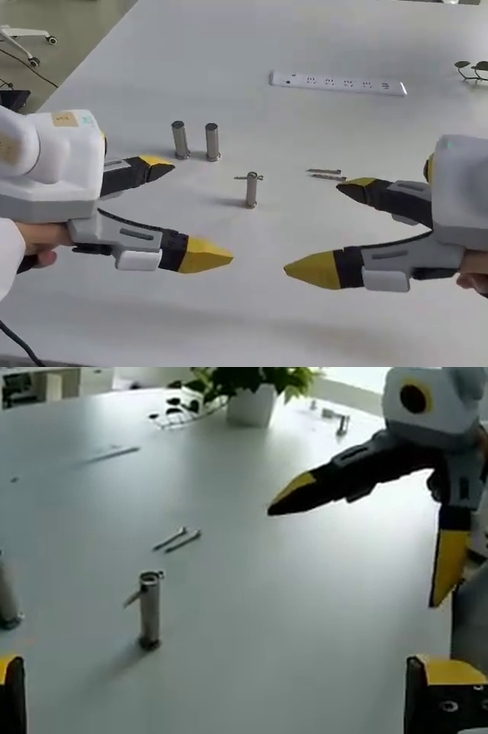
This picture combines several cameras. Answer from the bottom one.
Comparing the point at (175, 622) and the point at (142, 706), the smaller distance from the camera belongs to the point at (142, 706).
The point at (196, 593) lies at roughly 30.0 centimetres from the camera.
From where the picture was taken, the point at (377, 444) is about 26.3 centimetres away.
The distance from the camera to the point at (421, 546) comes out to 45.3 centimetres.
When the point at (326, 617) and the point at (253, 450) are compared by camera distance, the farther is the point at (253, 450).
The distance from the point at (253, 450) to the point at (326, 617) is 49.0 centimetres.
